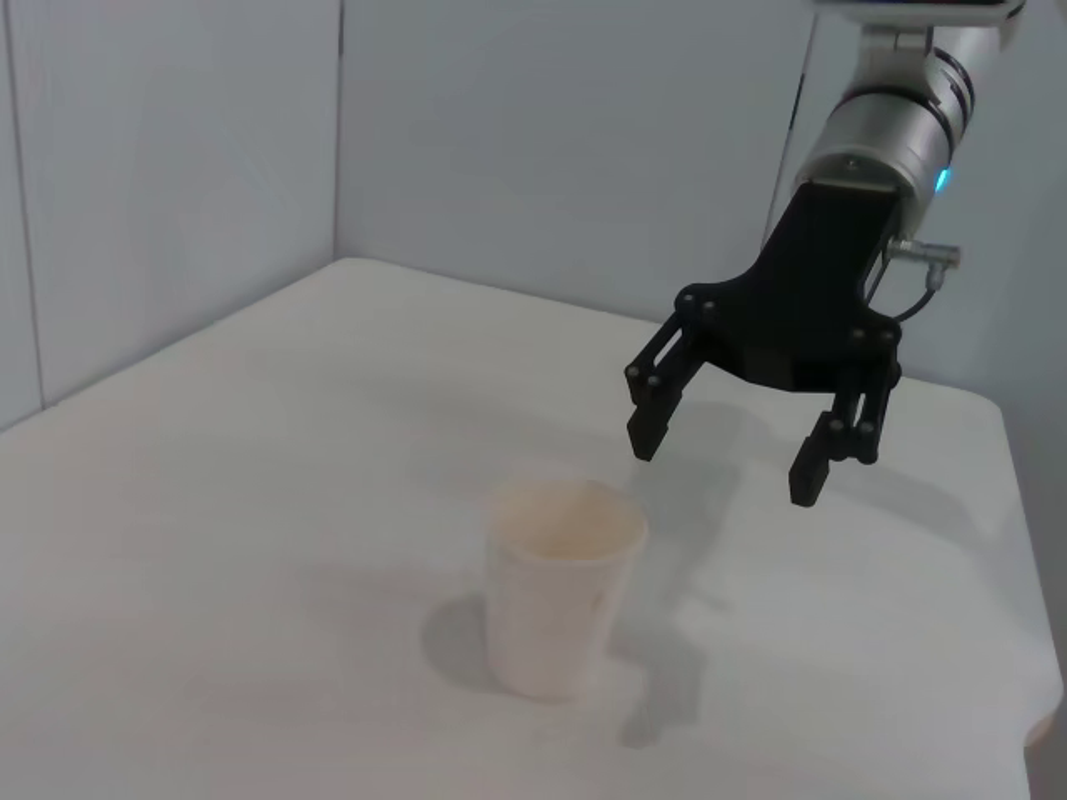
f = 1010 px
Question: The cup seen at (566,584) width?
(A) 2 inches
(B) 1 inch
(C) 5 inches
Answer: (A)

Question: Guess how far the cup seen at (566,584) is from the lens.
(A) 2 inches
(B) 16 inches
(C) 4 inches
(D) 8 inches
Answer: (B)

